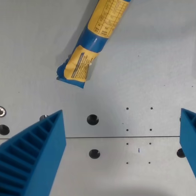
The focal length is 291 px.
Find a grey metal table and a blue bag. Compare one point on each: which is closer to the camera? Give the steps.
Grey metal table: pixel (161, 67), depth: about 41.1 cm
Blue bag: pixel (95, 37), depth: about 35.6 cm
Comparison: 35.6 < 41.1
Answer: blue bag
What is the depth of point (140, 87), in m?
0.424
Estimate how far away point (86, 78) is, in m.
0.416
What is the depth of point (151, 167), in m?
0.486
